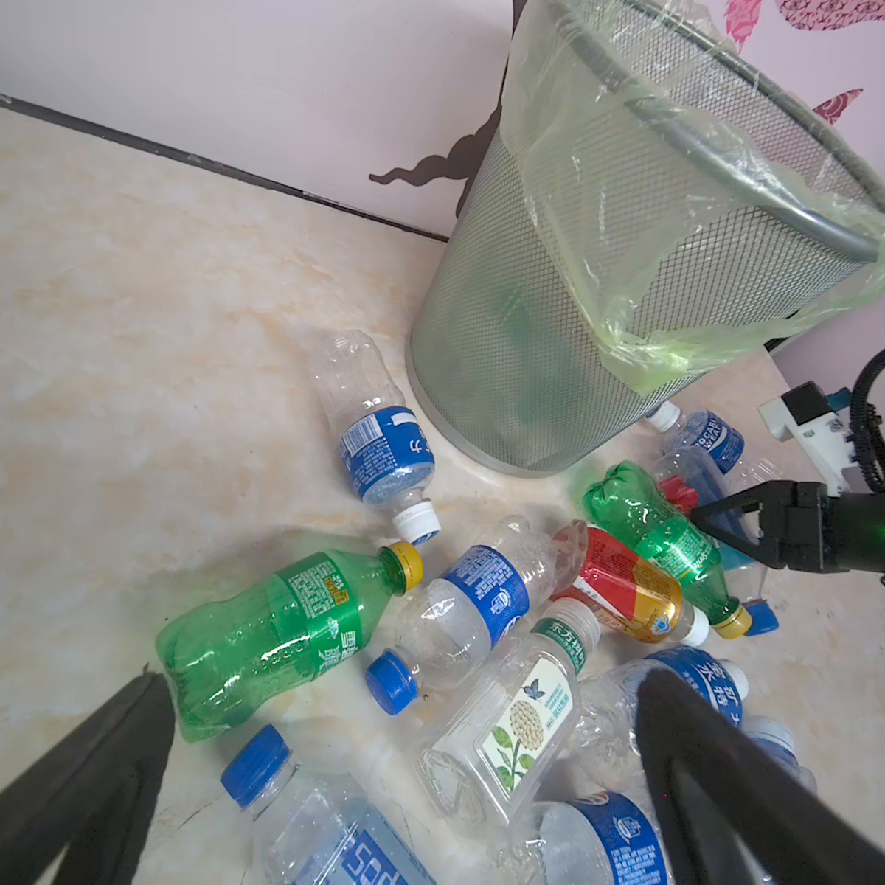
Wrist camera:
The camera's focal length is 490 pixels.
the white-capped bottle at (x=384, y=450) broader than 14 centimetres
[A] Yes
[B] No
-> B
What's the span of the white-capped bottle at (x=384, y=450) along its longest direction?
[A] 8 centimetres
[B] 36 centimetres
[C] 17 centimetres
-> C
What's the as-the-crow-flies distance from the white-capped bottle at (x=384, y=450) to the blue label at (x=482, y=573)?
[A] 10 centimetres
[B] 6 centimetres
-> A
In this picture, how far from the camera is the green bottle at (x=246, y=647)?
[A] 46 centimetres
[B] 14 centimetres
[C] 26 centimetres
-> C
